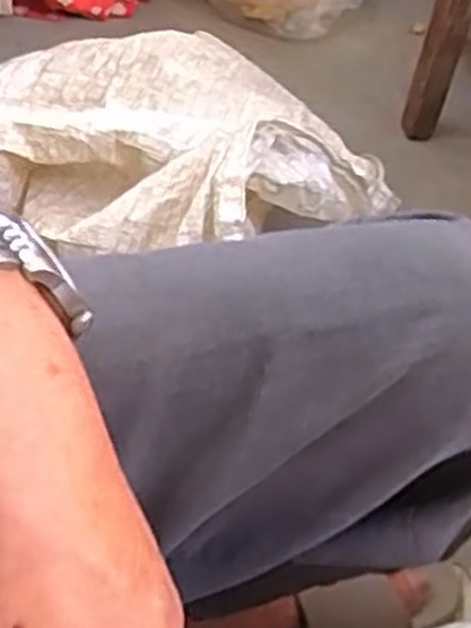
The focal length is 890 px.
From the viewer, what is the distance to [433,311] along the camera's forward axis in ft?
1.277

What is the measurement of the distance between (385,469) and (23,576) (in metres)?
0.224

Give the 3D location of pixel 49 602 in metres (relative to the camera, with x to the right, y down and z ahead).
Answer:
(-0.042, 0.063, 0.212)

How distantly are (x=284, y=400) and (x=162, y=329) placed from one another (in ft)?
0.192

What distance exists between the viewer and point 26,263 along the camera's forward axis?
23.7 centimetres

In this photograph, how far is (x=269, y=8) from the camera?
3.694 ft

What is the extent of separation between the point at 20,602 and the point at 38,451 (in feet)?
0.104

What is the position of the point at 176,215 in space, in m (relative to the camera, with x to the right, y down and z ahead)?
(-0.039, -0.066, 0.594)

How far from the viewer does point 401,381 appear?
15.31 inches

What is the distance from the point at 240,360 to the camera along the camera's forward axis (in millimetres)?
387

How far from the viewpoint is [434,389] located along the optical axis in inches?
15.38

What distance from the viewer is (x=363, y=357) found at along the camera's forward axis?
0.387m

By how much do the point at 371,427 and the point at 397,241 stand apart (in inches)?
3.25

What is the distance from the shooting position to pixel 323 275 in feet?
1.313

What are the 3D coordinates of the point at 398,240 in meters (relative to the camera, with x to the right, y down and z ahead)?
(0.073, -0.035, 0.414)

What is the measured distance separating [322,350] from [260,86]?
48.3 cm

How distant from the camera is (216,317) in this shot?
0.392m
